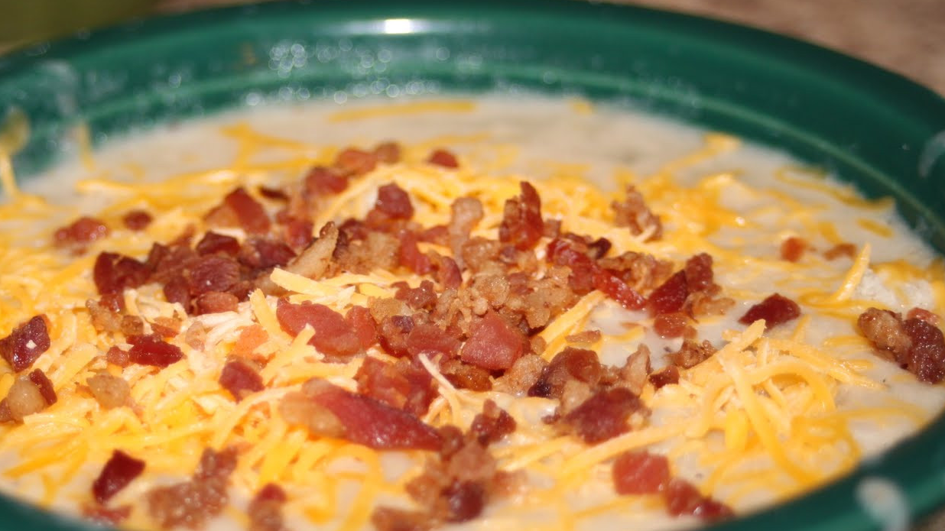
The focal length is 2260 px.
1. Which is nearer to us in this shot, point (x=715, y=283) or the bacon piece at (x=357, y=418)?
The bacon piece at (x=357, y=418).
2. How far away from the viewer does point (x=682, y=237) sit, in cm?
About 35.9cm.
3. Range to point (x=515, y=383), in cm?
About 31.7cm.
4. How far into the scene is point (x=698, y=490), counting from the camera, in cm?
About 29.4cm.
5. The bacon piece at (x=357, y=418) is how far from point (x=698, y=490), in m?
About 0.046m.
